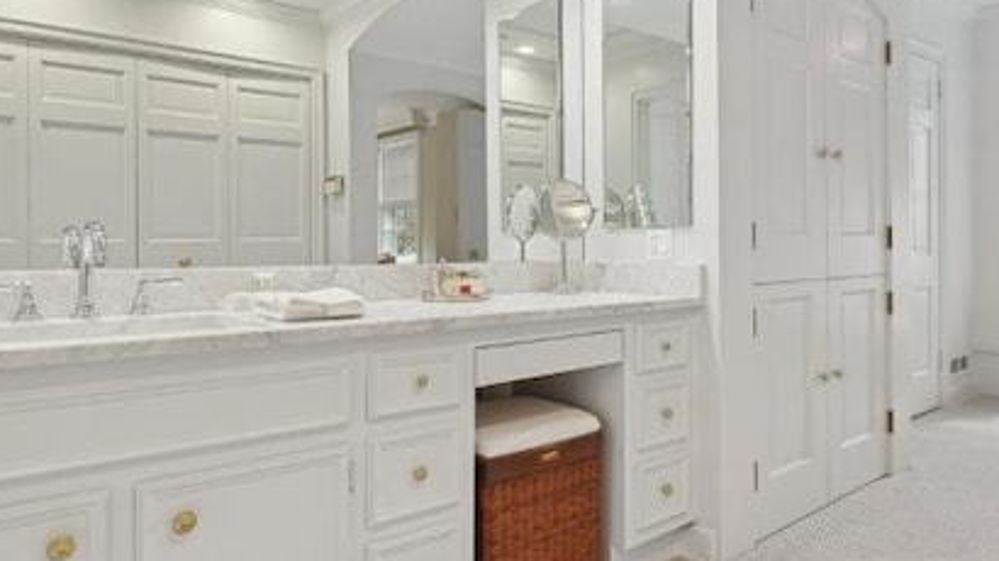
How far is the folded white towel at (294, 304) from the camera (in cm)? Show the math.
Edges: (226, 308), (365, 301)
True size ≈ 36.1 cm
Size in the image = sqrt((365 - 226)^2 + (308 - 301)^2) = 139 px
Focal length ≈ 700 px
Distance = focal length * true size / size in the image = 700 * 36.1 / 139 = 181.8 cm
